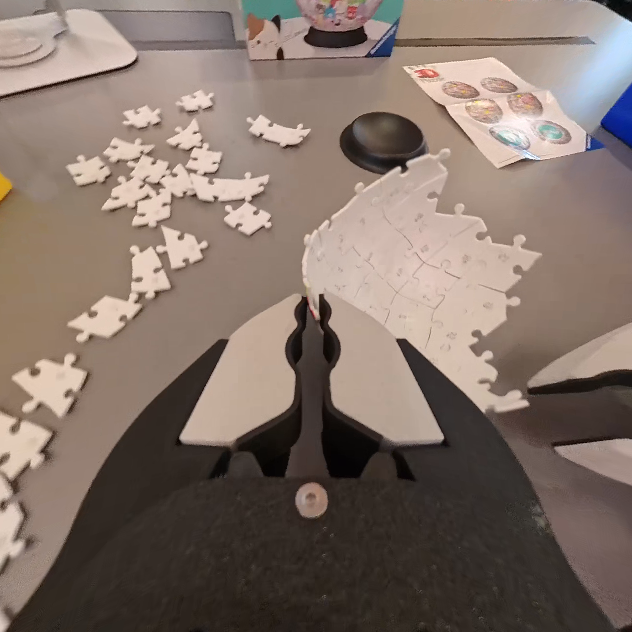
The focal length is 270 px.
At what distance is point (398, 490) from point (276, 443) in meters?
0.03

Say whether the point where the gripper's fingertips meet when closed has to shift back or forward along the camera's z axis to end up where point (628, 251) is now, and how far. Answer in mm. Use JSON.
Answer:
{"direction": "forward", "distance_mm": 86}

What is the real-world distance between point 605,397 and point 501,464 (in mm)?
186

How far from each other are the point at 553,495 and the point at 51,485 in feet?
0.87

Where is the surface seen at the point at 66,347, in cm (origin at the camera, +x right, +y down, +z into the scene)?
(-15.5, 2.0, 16.5)

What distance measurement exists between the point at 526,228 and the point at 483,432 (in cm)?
24.7

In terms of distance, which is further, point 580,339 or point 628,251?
point 628,251

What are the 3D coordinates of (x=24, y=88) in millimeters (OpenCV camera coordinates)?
(-300, -235, 273)

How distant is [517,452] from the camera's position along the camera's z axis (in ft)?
0.51

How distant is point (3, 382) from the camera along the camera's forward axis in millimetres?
154

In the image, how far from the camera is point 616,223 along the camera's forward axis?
24.3 centimetres

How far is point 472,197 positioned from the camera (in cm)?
24.8

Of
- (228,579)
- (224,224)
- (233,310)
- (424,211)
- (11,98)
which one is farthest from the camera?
(11,98)

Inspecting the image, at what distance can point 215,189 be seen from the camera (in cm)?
22.8

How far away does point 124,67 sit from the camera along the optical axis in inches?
12.17

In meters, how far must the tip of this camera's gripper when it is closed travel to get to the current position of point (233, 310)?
0.07

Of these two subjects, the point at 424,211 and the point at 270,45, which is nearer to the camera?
the point at 424,211

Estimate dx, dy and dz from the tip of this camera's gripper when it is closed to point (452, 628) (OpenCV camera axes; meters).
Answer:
(0.020, 0.052, -0.107)

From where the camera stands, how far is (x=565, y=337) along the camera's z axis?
189 millimetres

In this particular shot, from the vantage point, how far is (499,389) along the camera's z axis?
17.0 cm

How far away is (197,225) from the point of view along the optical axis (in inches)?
8.42

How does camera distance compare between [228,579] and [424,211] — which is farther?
[424,211]

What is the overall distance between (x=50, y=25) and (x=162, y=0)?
168 millimetres

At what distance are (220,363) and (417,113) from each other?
1.189 ft

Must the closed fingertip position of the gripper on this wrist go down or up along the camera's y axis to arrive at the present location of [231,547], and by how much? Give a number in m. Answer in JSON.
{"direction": "down", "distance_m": 0.048}

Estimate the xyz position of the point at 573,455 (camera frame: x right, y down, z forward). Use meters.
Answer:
(0.113, 0.061, 0.116)

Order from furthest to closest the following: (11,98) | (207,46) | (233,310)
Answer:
(207,46), (11,98), (233,310)
